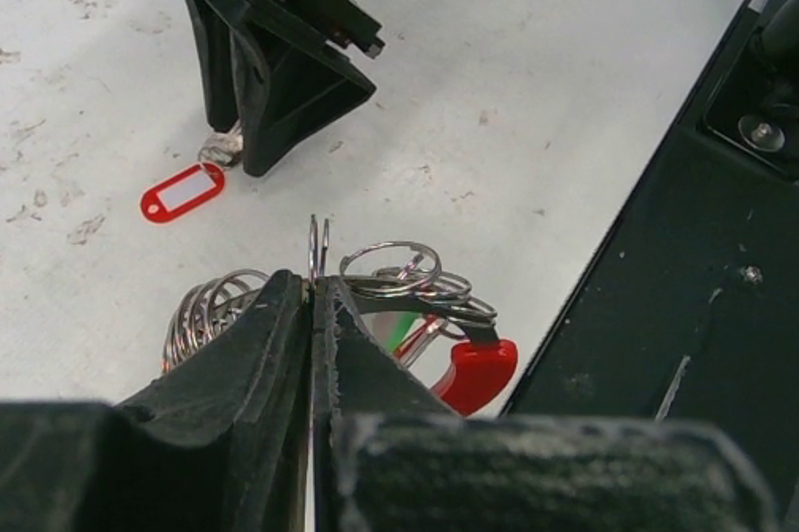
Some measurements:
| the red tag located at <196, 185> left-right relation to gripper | left |
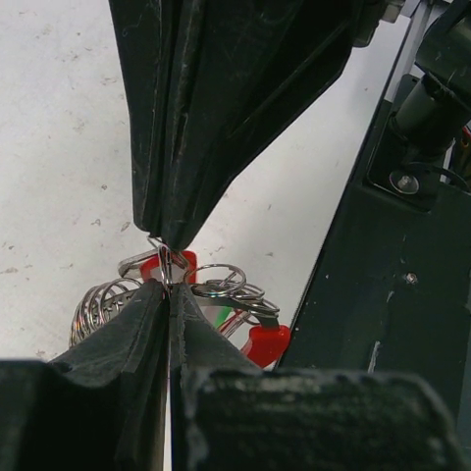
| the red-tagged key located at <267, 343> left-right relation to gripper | right |
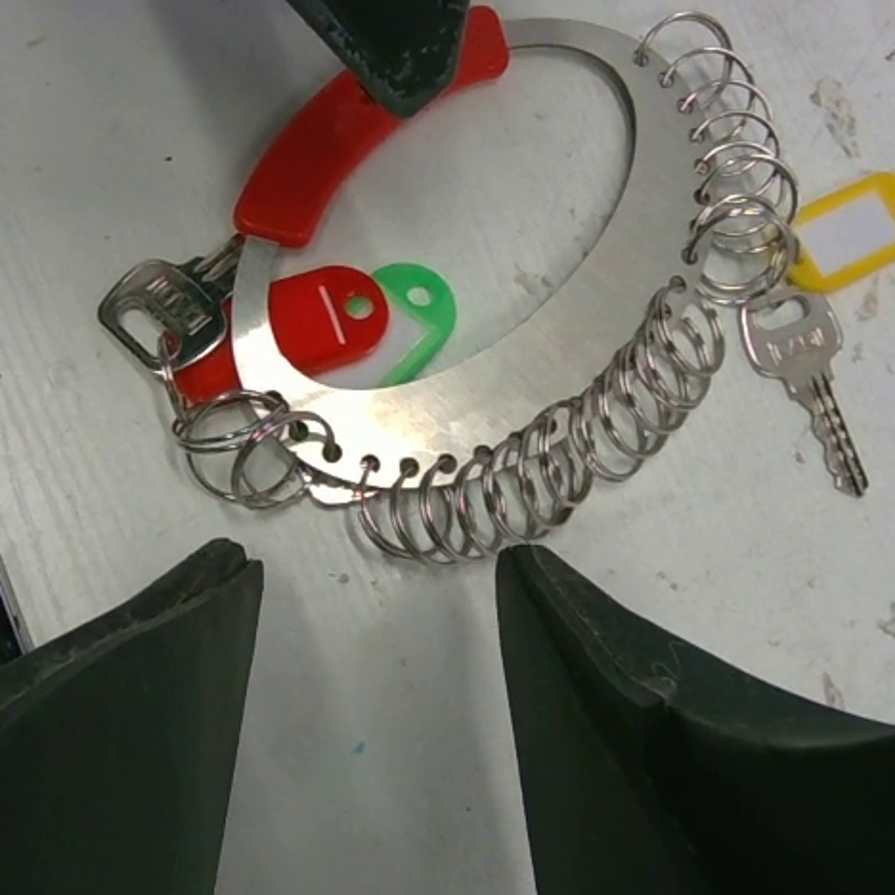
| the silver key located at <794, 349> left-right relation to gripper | right |
